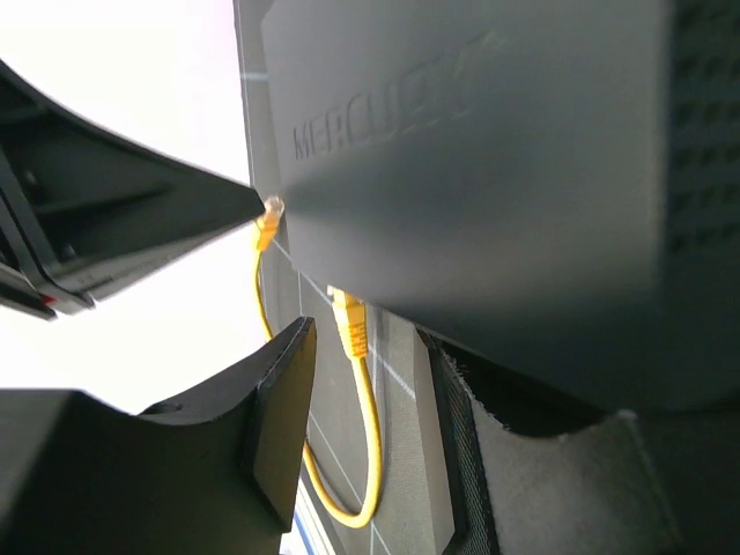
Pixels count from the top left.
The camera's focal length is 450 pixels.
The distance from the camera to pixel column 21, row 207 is 15 cm.
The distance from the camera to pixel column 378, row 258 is 12 cm.
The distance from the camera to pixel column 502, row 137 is 6 cm.
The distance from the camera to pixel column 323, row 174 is 14 cm.
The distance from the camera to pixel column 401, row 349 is 17 cm.
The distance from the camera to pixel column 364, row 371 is 20 cm.
